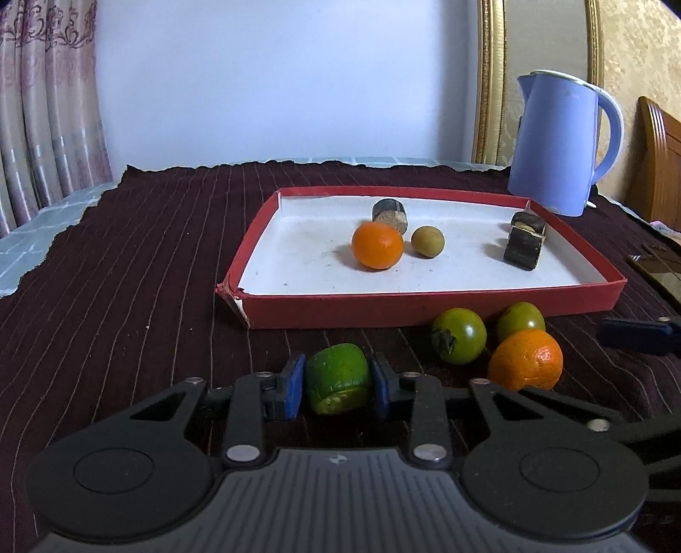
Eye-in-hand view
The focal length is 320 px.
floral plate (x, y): not found
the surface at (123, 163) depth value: 89.5 cm
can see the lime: YES
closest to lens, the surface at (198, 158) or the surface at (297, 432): the surface at (297, 432)
